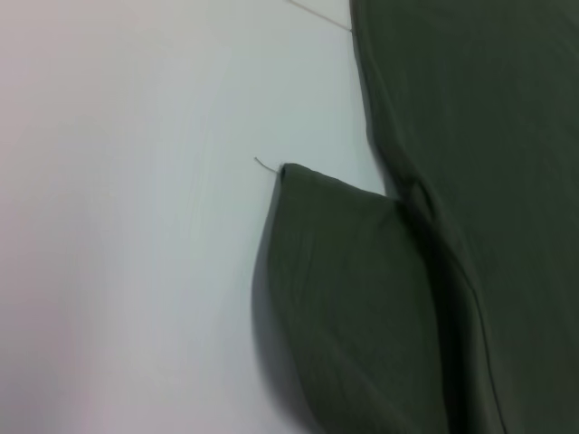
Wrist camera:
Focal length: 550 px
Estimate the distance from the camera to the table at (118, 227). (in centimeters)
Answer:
Roughly 19.6 cm from the viewpoint.
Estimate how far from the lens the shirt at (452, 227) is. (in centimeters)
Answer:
About 27.9 cm from the camera.
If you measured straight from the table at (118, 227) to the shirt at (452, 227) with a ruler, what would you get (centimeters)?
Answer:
~16.6 cm
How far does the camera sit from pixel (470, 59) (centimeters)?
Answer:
38.5 cm, roughly.
